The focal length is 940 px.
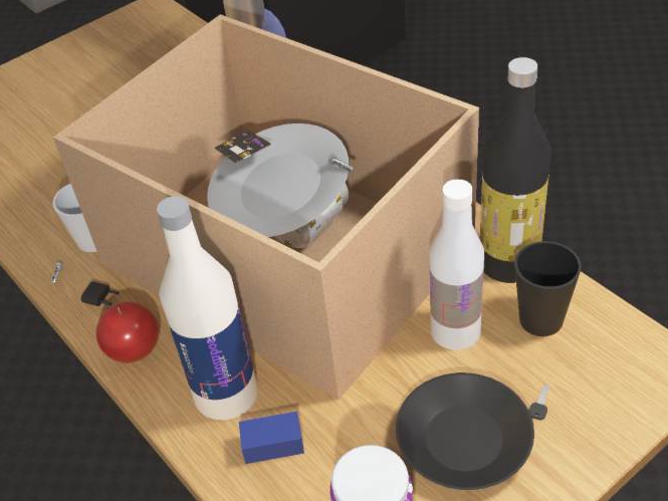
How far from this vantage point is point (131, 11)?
1708mm

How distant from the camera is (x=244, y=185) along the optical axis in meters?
1.23

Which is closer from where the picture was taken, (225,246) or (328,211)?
(225,246)

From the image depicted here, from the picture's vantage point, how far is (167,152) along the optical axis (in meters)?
1.27

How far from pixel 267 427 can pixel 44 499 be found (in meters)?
1.03

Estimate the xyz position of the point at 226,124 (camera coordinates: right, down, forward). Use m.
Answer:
(-0.155, -0.181, 1.356)

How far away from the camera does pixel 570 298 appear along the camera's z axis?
3.533 feet

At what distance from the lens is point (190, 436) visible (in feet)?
3.49

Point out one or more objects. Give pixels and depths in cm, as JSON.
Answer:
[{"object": "bottle", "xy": [456, 272], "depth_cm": 101.9}, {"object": "key", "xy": [539, 406], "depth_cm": 104.9}, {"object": "block", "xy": [270, 437], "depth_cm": 101.9}, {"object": "card", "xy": [242, 146], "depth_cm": 123.5}]

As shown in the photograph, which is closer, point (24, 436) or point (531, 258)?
point (531, 258)

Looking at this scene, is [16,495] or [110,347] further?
[16,495]

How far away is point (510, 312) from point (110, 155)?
537mm

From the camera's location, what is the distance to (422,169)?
1.02 meters

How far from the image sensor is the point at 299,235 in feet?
3.98

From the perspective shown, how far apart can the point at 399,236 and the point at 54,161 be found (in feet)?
2.11

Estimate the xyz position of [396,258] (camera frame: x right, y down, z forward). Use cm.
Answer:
(7.0, 0.9, 105.6)

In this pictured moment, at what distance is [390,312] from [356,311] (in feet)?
0.29

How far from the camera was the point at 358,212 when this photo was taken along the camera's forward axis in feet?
4.23
